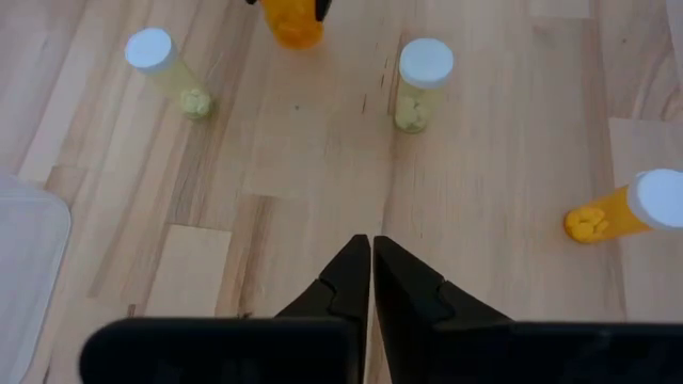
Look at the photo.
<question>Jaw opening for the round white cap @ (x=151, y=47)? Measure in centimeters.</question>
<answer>Probably around 2.5 cm.</answer>
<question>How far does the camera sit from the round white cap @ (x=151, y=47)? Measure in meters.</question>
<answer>It's about 0.186 m away.</answer>
